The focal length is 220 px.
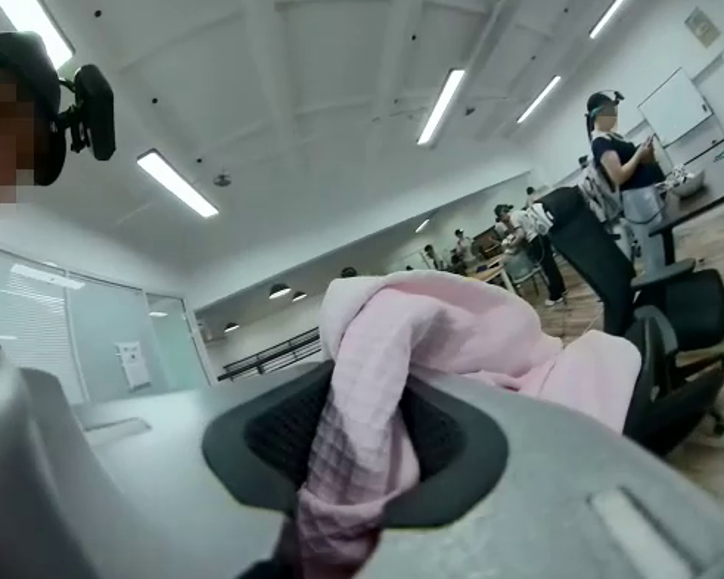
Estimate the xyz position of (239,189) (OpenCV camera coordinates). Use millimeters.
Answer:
(-2023, -1587, 3110)

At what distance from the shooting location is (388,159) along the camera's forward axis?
12.511 feet

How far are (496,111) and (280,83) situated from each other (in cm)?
423.6

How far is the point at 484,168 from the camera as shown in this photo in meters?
4.09

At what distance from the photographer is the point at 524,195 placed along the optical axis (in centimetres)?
444.0

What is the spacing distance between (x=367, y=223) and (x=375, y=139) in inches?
59.19

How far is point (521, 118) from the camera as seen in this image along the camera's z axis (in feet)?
9.82

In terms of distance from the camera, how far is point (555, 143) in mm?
3133

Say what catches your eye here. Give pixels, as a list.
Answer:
- garment [469, 339]

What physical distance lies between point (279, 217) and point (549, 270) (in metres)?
4.06

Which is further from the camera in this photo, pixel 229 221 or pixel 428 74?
pixel 229 221

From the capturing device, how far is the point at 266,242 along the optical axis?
3.41 meters

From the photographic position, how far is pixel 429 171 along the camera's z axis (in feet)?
12.92

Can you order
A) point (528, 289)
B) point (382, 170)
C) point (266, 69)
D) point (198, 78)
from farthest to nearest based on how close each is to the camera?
1. point (382, 170)
2. point (528, 289)
3. point (266, 69)
4. point (198, 78)

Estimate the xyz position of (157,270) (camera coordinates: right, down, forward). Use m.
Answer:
(-2.883, -0.158, 2.466)

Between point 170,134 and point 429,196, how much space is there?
4208 mm

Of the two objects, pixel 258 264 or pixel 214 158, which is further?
pixel 258 264

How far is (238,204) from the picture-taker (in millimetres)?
3358
